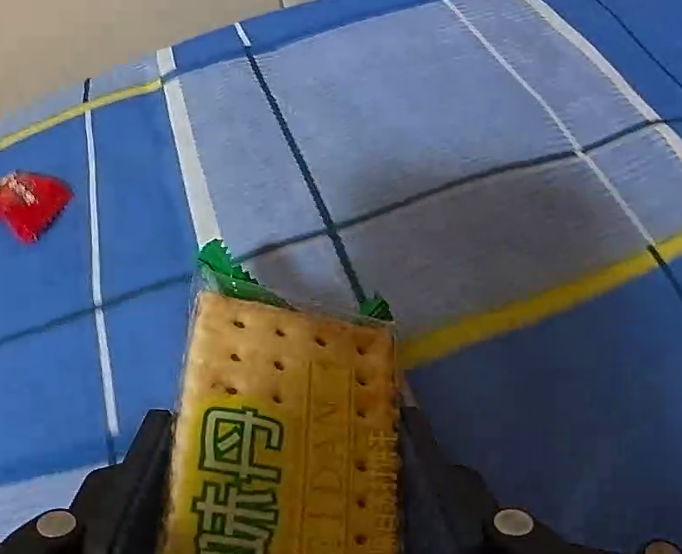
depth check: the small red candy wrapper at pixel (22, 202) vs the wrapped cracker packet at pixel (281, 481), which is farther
The small red candy wrapper

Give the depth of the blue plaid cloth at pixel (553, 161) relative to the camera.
171 millimetres

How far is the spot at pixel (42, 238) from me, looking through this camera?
176 millimetres

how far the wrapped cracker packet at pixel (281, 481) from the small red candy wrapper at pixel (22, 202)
151 millimetres

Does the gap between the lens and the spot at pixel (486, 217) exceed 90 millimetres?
Yes

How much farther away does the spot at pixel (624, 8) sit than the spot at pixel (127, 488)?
138 millimetres

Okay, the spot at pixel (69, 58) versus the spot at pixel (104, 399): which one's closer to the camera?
The spot at pixel (104, 399)

